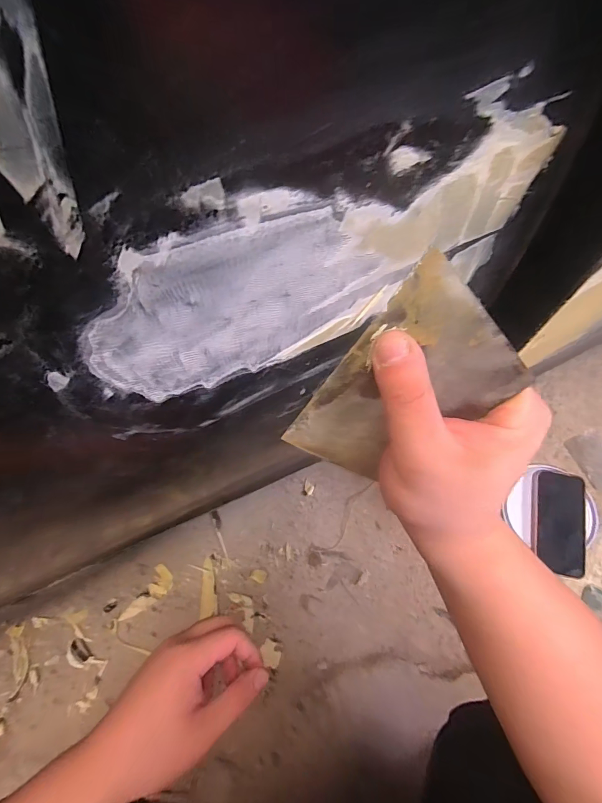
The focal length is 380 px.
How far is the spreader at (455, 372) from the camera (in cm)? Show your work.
Edges: (443, 253), (291, 445)
Physical size across the line of sight ≈ 12.7 cm
Apparent size = √((443 - 291)² + (445 - 253)²) = 245 px
Depth = focal length · physical size / apparent size = 380 · 12.7 / 245 = 19.7 cm
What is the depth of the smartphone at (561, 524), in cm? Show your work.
Edges: (562, 473), (562, 576)
Physical size across the line of sight ≈ 16.4 cm
Apparent size = 576 - 473 = 103 px
Depth = focal length · physical size / apparent size = 380 · 16.4 / 103 = 60.5 cm
